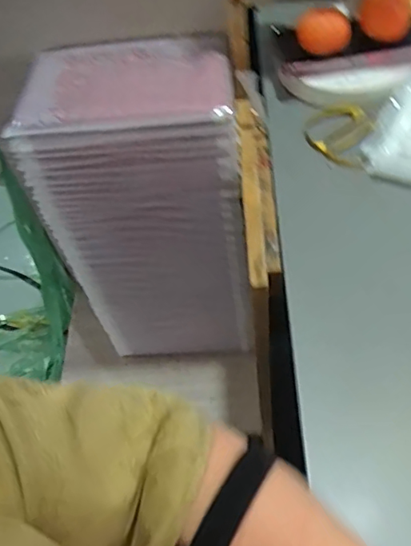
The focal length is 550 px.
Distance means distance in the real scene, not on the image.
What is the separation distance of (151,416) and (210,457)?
0.138ft

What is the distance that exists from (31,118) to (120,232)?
17.1 cm

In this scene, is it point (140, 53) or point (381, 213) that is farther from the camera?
point (140, 53)

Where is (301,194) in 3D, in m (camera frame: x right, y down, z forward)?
(0.101, -0.083, 0.580)

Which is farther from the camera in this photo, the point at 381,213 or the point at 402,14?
the point at 402,14

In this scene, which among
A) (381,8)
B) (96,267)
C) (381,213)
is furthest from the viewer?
(96,267)

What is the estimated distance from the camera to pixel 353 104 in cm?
61.7

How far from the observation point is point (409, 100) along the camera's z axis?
1.924ft

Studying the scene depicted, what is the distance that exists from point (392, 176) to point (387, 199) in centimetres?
2.3

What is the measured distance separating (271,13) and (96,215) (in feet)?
1.226

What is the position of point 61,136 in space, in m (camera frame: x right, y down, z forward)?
(-0.142, -0.134, 0.555)

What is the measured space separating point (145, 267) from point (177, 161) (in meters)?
0.182

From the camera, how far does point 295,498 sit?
0.310m

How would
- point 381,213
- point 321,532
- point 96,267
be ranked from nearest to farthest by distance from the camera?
point 321,532 → point 381,213 → point 96,267

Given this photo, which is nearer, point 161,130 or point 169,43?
point 161,130

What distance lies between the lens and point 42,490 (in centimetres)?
25.9

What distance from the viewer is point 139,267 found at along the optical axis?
0.716 meters

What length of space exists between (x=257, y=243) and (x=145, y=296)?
278 millimetres

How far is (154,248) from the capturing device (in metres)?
0.691

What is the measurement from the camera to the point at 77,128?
0.548 metres

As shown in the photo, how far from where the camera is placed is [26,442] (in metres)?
0.260

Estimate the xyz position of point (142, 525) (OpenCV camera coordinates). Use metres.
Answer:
(-0.036, 0.144, 0.308)

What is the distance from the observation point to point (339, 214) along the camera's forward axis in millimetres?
558
